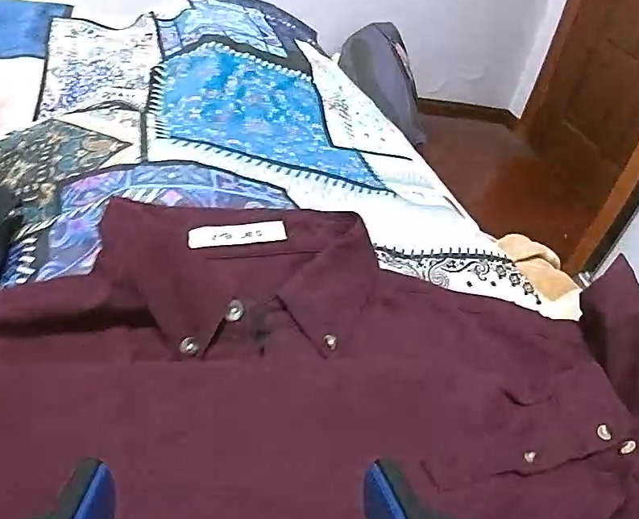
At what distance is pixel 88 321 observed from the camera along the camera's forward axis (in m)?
0.253

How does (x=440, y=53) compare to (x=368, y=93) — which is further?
(x=440, y=53)

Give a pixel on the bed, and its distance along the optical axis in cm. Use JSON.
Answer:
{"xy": [238, 91], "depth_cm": 57.3}

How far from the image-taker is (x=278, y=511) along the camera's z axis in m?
0.196

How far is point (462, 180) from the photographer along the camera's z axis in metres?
1.668

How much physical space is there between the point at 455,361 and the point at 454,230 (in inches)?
7.70

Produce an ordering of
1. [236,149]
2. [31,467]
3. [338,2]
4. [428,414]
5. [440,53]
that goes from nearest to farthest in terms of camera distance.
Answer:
[31,467]
[428,414]
[236,149]
[338,2]
[440,53]

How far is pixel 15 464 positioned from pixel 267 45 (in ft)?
2.067

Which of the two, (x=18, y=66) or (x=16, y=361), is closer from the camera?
(x=16, y=361)

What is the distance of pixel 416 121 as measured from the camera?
1.604 meters

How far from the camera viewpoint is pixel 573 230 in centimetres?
166.9

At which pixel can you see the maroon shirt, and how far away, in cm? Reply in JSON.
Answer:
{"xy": [238, 404], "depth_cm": 24.4}

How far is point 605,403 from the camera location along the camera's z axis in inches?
12.44

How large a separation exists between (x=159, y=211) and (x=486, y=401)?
24.6 cm

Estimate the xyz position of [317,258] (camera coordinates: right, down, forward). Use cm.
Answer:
(-0.1, -0.1, 33.6)

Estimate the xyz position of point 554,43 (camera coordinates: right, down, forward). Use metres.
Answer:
(1.051, -0.972, 1.858)

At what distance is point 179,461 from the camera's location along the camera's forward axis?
206 millimetres

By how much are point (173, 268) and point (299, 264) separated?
0.090 meters

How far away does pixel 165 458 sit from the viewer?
0.673ft
